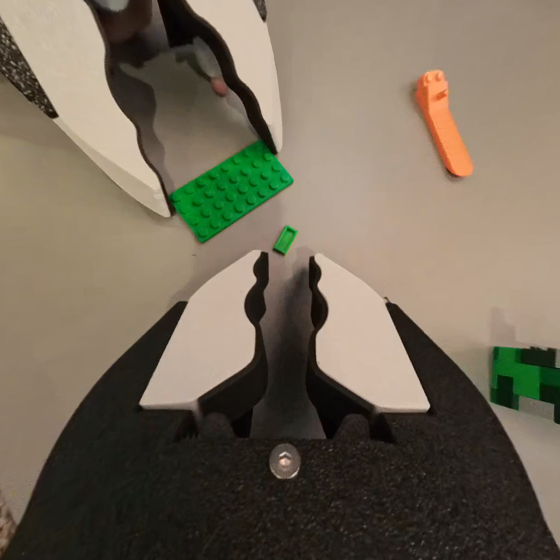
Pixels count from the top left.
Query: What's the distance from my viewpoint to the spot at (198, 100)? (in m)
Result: approx. 0.161m
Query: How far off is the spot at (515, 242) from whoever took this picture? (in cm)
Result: approx. 17.0cm
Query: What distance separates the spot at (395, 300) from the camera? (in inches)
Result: approx. 6.1in
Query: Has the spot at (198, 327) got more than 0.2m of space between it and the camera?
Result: no
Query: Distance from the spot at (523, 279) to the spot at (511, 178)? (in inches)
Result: approx. 2.8in
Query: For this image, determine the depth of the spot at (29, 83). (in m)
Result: approx. 0.095m
